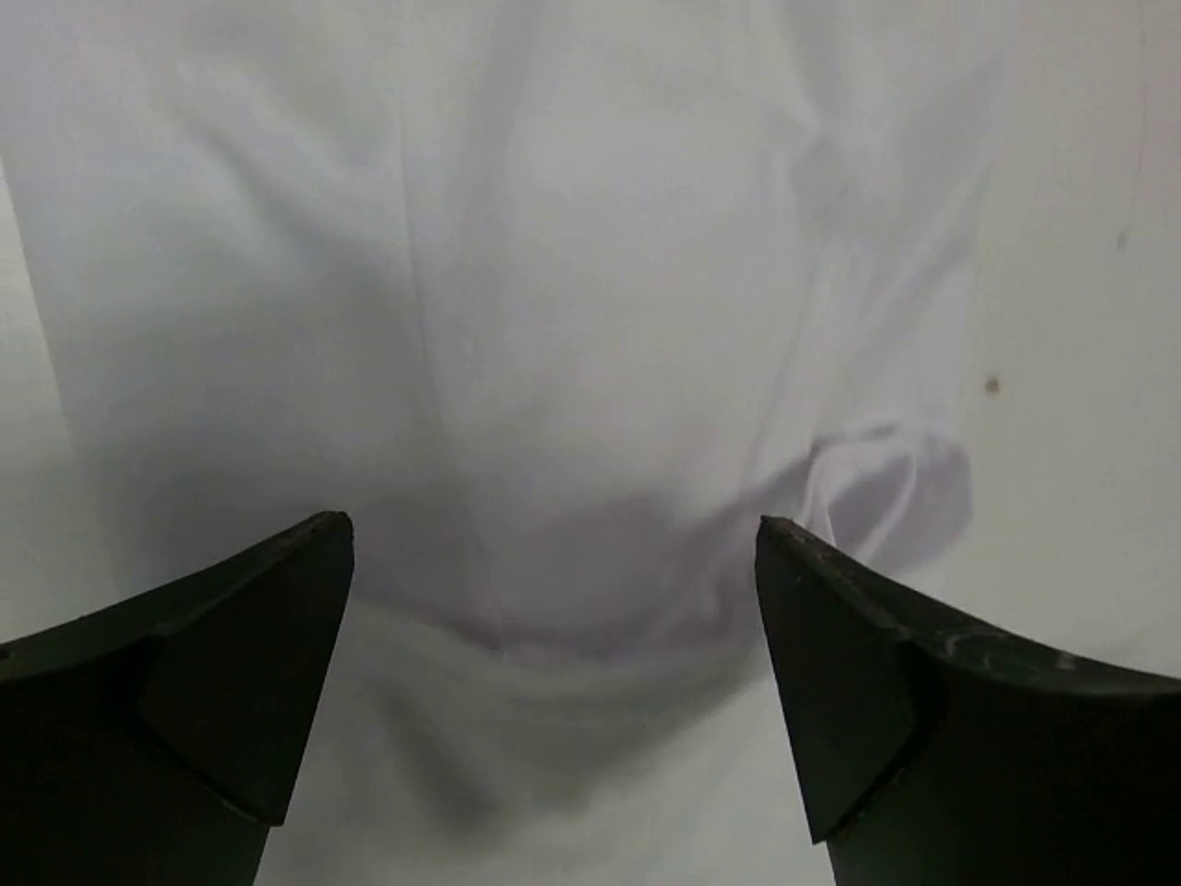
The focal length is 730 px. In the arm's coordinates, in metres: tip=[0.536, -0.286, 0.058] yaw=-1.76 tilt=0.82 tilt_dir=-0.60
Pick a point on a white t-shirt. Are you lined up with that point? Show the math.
White t-shirt: pixel (560, 290)
Where the gripper would land if lowered straight down: (498, 495)
Error right in the image ~ 0.016 m
Error up in the image ~ 0.051 m
Image right, in the arm's axes = (cos(yaw), sin(yaw)) = (cos(-1.76), sin(-1.76)) = (-0.188, -0.982)
Image up, in the arm's axes = (-sin(yaw), cos(yaw)) = (0.982, -0.188)
Move = error right * image right + error up * image up = 0.016 * (-0.188, -0.982) + 0.051 * (0.982, -0.188) = (0.047, -0.025) m
Target = tip + move = (0.536, -0.286) + (0.047, -0.025) = (0.583, -0.311) m
Distance to move = sqrt(0.047**2 + (-0.025)**2) = 0.053 m
Lined up (within 0.02 m)? 0.053 >= 0.02, so no
